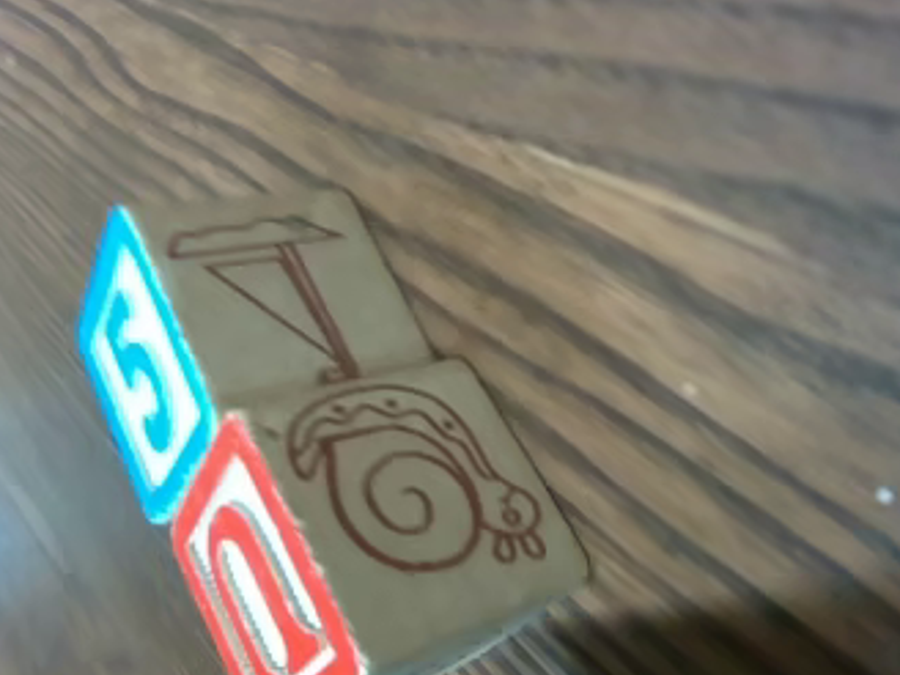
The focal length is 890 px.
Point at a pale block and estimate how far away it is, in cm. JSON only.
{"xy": [374, 544], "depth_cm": 8.6}
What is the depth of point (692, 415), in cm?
8.2
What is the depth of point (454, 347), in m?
0.106
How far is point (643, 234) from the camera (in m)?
0.082
